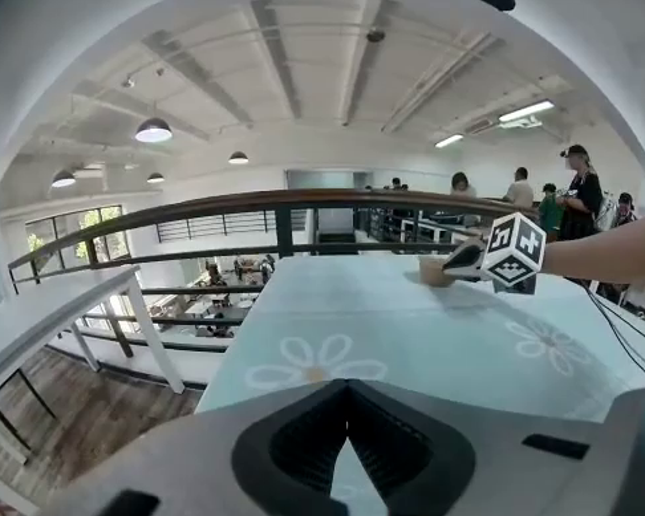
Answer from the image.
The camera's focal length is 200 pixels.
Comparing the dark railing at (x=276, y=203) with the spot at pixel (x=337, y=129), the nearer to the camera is the dark railing at (x=276, y=203).
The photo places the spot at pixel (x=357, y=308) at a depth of 1.2 feet.
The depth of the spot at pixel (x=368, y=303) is 1.2 feet.
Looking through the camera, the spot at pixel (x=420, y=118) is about 15.2 feet away.
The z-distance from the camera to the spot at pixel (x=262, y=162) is 20.3 feet.
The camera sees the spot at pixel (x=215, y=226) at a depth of 22.8 feet.
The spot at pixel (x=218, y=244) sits 22.8 feet from the camera.
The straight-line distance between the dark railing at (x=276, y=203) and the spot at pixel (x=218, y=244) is 23.4 feet.
